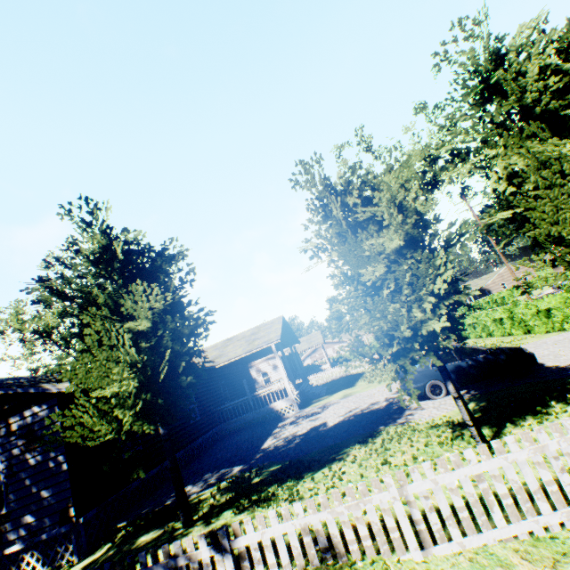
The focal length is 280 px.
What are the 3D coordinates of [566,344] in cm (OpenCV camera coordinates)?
(1296, 272, 1310)

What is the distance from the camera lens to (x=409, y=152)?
26.0m

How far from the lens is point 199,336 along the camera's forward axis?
711cm

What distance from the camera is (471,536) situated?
3.98m

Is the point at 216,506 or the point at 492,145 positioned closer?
the point at 216,506

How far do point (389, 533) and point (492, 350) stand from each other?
8.98 meters

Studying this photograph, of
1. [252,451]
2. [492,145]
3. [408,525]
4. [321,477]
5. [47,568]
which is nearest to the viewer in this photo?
[408,525]

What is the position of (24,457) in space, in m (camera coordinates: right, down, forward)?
(-7.72, 5.11, 8.45)

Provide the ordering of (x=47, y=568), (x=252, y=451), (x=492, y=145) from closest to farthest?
(x=492, y=145), (x=47, y=568), (x=252, y=451)

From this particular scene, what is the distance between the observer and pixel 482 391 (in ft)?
32.6

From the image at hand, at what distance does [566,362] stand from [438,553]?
33.9ft

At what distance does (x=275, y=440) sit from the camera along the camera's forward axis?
11.9 meters

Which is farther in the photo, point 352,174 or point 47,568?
point 47,568

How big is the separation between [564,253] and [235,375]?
71.6ft

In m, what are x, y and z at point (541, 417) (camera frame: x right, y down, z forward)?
(5.61, 2.89, 6.23)

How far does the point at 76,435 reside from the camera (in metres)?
5.40

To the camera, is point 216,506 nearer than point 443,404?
Yes

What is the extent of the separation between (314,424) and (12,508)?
10.1 m

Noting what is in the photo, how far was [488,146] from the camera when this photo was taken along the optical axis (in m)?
7.43

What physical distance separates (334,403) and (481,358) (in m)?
7.93

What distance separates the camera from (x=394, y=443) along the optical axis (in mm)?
7383

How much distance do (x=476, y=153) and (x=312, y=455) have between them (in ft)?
32.6

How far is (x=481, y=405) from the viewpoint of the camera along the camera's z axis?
26.9 feet
